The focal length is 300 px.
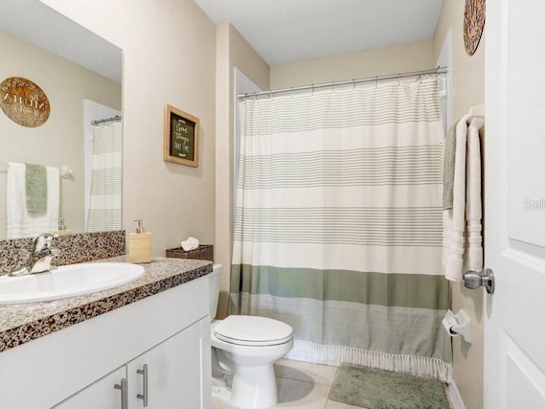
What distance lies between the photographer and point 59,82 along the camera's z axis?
3.99ft

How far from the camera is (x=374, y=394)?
175 centimetres

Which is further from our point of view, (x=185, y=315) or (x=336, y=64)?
(x=336, y=64)

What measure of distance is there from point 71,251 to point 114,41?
1000 millimetres

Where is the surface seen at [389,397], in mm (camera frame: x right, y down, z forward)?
(664, 1098, 1714)

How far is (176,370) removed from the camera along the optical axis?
105 cm

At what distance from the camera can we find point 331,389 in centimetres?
182

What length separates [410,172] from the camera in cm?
193

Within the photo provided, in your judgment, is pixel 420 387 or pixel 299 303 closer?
pixel 420 387

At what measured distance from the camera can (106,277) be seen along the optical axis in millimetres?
1139

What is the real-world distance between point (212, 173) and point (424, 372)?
1949 mm

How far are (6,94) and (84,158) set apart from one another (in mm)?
342

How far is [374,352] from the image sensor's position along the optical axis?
2.02 meters

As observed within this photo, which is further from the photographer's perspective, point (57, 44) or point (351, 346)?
point (351, 346)

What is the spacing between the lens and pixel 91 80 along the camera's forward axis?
1.35 meters

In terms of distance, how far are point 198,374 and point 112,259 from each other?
62 centimetres

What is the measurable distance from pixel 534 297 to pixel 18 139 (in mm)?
1521

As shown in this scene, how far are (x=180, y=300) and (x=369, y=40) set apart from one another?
2.55 m

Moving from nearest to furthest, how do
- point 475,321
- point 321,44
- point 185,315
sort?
point 185,315
point 475,321
point 321,44

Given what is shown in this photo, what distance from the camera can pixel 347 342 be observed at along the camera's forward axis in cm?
207

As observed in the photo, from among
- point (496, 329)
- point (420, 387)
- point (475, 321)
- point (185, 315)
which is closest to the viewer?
point (496, 329)

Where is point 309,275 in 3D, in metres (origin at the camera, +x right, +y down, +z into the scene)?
(0.26, 0.50, 2.13)

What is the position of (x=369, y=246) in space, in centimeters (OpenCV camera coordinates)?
(64, 28, 201)
